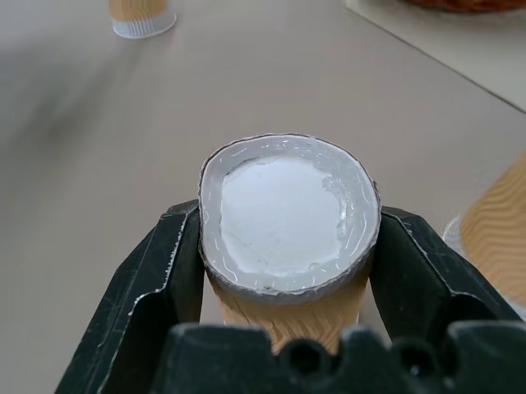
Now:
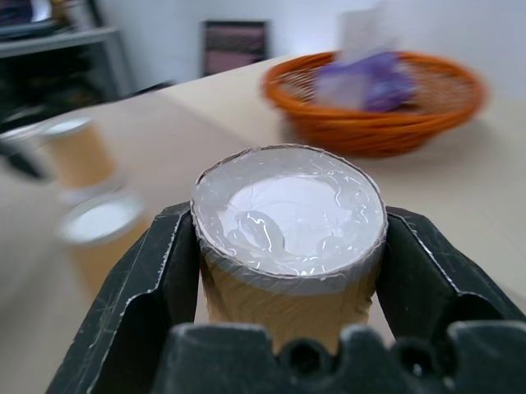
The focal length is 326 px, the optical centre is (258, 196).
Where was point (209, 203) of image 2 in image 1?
moved
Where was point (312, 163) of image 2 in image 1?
moved
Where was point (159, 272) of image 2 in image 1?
on the gripper
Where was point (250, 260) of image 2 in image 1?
moved
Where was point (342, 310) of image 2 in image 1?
on the gripper
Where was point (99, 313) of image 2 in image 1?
on the gripper
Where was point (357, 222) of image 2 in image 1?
moved
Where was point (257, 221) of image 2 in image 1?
moved
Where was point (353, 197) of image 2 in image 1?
moved
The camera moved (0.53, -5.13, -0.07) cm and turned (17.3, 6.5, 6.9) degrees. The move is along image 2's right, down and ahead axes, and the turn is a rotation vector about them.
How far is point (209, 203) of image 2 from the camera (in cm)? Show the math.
Match in image 1: it moved, so can't triangulate
Depth ≈ 9.1 cm
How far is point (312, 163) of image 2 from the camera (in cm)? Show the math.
Match in image 1: it moved, so can't triangulate
Depth ≈ 10.5 cm
